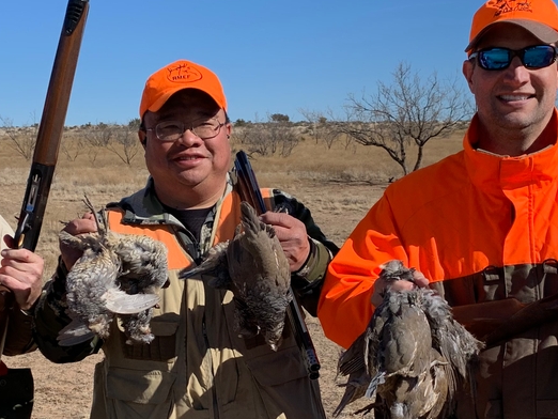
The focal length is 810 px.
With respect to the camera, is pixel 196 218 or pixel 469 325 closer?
pixel 469 325

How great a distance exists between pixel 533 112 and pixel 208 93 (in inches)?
44.4

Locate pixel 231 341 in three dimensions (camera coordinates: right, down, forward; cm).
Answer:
(-17, 48, 291)

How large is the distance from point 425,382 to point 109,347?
121 cm

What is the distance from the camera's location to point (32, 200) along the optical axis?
11.1 ft

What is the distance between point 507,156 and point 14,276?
5.68 ft

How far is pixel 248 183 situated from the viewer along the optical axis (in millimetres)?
2920

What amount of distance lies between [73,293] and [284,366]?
2.69 ft

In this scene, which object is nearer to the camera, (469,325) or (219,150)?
(469,325)

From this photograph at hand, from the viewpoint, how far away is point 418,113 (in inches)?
1451

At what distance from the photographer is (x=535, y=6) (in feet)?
9.07

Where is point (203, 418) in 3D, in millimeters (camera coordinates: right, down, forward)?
(-269, 746, 2808)

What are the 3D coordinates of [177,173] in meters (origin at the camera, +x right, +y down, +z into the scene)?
(-0.37, -0.13, 2.98)

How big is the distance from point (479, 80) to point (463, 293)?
0.70 m

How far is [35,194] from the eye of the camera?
341 cm

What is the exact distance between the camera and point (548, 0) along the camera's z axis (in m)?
2.83

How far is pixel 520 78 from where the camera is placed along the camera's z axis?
2.69 meters

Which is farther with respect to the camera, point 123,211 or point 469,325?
point 123,211

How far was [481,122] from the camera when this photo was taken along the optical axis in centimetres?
279

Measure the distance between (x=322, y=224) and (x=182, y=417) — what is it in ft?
54.7

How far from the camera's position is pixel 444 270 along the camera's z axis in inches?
105
